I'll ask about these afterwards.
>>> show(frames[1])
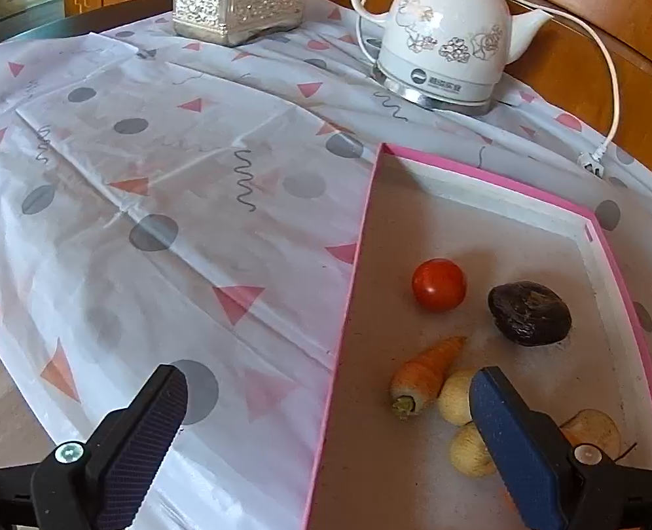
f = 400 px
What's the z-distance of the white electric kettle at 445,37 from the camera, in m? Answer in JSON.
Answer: {"value_m": 0.354}
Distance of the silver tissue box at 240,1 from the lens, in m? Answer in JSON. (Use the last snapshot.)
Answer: {"value_m": 0.418}
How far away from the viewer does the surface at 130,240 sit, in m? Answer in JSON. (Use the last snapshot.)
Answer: {"value_m": 0.214}
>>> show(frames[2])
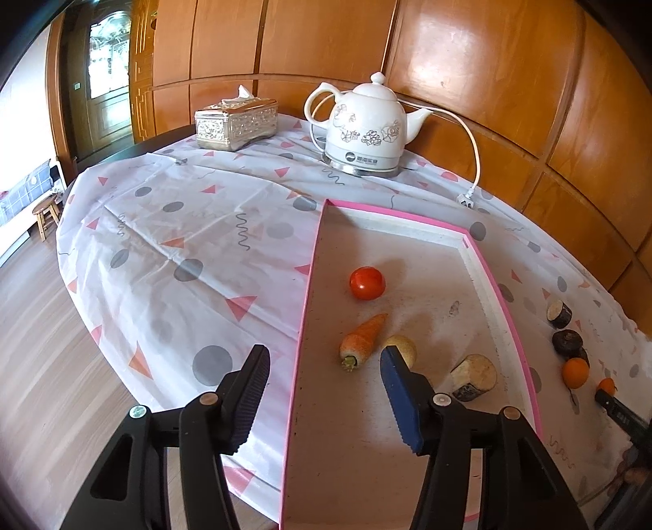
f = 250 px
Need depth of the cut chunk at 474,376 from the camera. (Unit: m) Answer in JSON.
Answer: {"value_m": 0.147}
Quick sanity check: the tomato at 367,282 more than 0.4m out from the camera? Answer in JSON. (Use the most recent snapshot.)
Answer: {"value": false}
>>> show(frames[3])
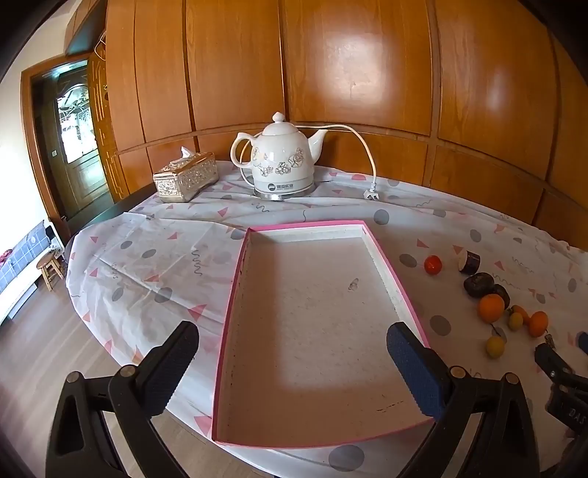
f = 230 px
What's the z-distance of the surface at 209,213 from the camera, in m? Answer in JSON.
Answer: {"value_m": 0.476}
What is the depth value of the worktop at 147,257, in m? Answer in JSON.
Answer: {"value_m": 0.358}
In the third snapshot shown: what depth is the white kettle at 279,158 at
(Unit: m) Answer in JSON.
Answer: {"value_m": 0.447}
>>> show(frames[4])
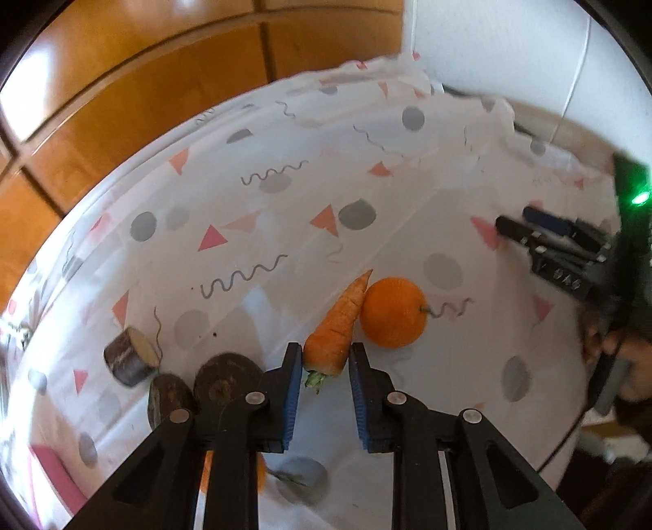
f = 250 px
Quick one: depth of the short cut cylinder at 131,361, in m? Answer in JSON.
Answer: {"value_m": 0.113}
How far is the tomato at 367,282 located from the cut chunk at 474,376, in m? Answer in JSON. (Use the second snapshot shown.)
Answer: {"value_m": 0.113}
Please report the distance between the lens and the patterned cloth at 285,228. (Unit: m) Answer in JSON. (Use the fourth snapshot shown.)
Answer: {"value_m": 0.190}
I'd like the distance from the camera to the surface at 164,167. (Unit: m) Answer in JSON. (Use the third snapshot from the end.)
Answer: {"value_m": 0.372}
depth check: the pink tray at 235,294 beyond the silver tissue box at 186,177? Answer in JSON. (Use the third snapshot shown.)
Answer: {"value": false}
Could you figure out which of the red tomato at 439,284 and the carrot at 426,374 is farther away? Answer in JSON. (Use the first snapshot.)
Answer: {"value": "red tomato"}
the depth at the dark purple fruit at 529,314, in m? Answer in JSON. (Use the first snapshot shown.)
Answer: {"value_m": 0.190}
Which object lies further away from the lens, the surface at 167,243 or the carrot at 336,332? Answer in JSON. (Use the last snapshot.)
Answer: {"value": "surface at 167,243"}
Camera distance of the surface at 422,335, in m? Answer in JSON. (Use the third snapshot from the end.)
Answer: {"value_m": 0.196}
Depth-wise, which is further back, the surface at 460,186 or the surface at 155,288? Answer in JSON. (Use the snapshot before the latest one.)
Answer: {"value": "surface at 460,186"}
